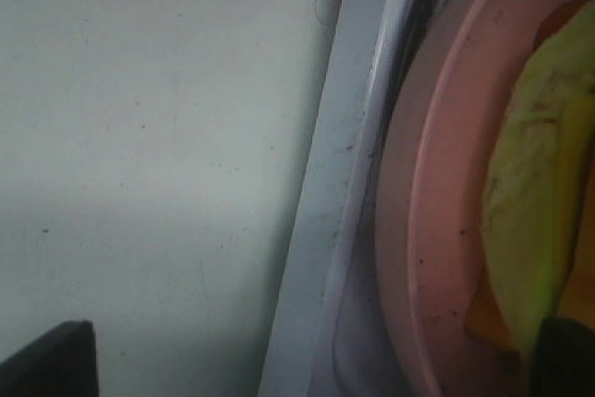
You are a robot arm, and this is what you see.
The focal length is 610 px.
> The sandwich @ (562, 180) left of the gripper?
No.
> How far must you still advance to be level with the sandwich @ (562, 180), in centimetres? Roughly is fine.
10 cm or so.
